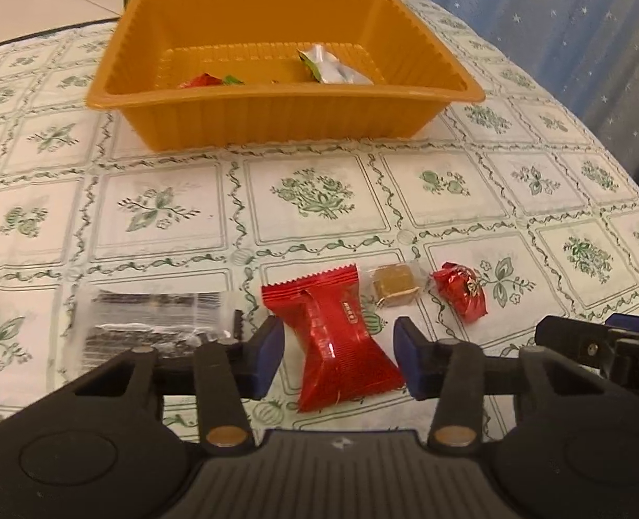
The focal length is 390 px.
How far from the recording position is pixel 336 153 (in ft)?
0.907

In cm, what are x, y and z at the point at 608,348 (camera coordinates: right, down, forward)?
(11.0, 3.7, 11.8)

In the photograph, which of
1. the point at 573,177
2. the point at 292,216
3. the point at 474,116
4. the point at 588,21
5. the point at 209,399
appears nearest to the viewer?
the point at 209,399

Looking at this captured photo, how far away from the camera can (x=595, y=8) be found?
0.614 m

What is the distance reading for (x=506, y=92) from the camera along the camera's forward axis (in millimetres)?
382

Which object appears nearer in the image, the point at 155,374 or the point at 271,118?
the point at 155,374

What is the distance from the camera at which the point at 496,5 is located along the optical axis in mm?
663

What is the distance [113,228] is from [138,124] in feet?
0.222

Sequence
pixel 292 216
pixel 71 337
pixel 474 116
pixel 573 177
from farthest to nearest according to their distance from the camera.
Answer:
pixel 474 116 → pixel 573 177 → pixel 292 216 → pixel 71 337

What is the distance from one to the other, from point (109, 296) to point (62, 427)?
0.124 meters

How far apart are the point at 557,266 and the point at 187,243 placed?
24.5cm

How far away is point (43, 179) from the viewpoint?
0.225 metres

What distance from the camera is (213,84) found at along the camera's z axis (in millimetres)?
270

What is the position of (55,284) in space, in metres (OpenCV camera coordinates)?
(-0.151, 0.017, 0.186)

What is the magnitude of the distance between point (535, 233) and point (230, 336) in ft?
0.732

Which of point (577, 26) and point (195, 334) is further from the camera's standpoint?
point (577, 26)

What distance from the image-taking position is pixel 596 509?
0.037 metres

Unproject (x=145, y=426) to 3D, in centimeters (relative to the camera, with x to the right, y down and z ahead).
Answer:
(-3.2, 3.1, 6.2)

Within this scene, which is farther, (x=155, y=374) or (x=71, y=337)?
(x=71, y=337)

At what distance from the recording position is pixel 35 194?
217 millimetres

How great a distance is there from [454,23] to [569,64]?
0.524 metres

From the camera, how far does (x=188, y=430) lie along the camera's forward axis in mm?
157

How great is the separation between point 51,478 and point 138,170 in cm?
23.4
